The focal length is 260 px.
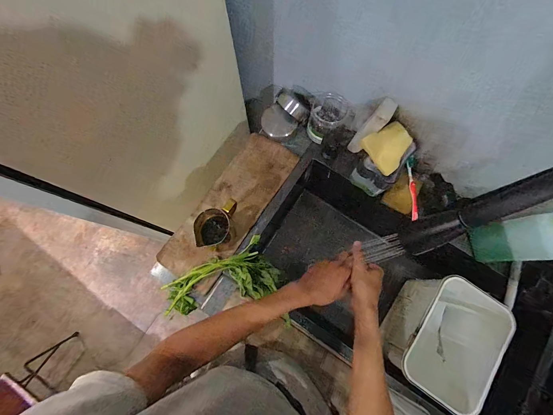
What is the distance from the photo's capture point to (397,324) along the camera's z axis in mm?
729

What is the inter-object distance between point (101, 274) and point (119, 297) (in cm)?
15.9

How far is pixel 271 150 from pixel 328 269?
341mm

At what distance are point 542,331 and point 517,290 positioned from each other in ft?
0.329

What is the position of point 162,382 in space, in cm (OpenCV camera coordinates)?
(-17.2, 26.4, 39.8)

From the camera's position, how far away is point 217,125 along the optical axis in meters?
0.769

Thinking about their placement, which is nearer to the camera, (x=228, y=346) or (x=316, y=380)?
(x=228, y=346)

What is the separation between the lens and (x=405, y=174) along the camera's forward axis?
657 millimetres

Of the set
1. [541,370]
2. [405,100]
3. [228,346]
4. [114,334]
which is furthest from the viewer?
[114,334]

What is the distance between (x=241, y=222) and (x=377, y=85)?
0.425m

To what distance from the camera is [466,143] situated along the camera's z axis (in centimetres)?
54.6

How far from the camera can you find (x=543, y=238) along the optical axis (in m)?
0.503

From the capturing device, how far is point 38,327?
1338mm

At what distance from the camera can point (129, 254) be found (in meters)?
1.400

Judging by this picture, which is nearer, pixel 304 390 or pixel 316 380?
pixel 304 390

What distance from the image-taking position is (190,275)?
0.602 metres

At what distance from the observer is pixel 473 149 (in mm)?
544

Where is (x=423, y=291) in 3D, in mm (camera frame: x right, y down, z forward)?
(391, 224, 698)

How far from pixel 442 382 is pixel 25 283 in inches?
76.27

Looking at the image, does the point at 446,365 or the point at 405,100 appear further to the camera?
the point at 446,365

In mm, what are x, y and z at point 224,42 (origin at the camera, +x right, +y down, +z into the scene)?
(-117, -375, 596)

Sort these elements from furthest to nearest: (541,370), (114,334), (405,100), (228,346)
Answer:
(114,334), (541,370), (405,100), (228,346)

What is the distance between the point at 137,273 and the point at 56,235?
482 millimetres
